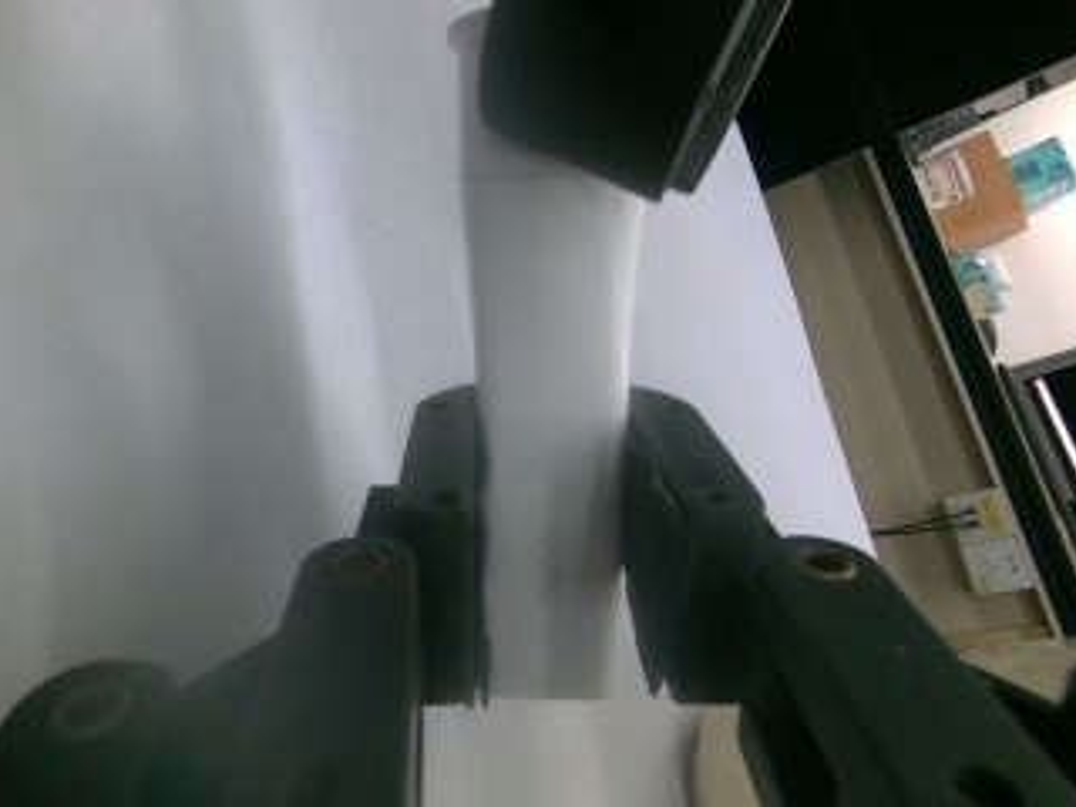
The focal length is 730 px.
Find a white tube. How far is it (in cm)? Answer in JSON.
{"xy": [549, 220], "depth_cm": 8.0}
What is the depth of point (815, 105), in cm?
107.8
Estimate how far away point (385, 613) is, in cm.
6.3
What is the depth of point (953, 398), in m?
1.34
